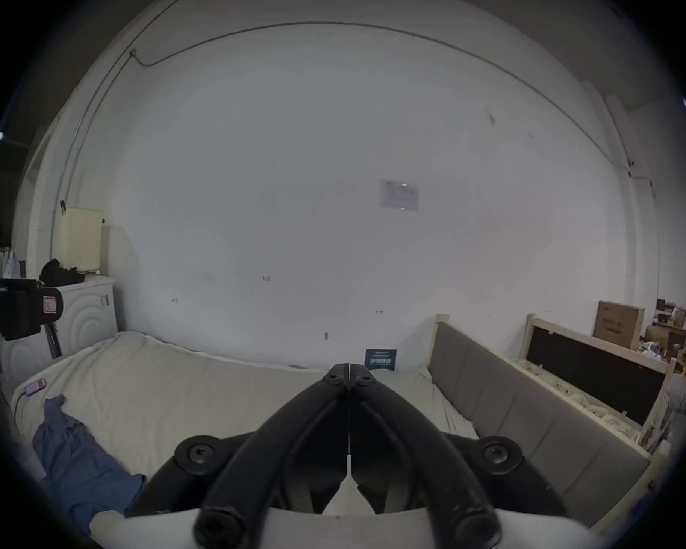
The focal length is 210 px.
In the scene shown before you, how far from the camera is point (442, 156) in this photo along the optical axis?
1.068m

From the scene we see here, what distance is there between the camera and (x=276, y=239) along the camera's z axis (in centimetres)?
106.7

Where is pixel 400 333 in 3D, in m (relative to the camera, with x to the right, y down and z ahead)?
(0.316, 0.326, 1.122)

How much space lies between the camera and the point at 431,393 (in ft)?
2.662

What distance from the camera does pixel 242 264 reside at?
1068 millimetres

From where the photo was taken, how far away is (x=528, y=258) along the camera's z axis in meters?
1.131

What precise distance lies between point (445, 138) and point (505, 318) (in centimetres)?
123.1

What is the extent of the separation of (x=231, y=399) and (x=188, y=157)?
139.3 centimetres

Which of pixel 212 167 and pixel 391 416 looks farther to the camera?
pixel 212 167

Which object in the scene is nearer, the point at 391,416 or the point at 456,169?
the point at 391,416

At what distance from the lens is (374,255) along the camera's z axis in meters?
1.090

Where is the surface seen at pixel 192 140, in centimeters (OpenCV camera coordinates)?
(-99.2, -87.9, 99.3)

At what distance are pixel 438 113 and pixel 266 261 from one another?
1410mm

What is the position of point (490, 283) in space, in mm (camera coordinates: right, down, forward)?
(920, 57, 1128)

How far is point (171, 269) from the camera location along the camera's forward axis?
41.40 inches

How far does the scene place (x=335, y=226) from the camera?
3.523 feet

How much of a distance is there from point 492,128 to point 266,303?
6.339 ft

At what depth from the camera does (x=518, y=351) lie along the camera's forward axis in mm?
1172

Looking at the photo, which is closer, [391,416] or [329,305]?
[391,416]

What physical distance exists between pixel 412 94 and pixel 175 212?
168.7 centimetres

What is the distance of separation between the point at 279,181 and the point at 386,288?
81.0 centimetres
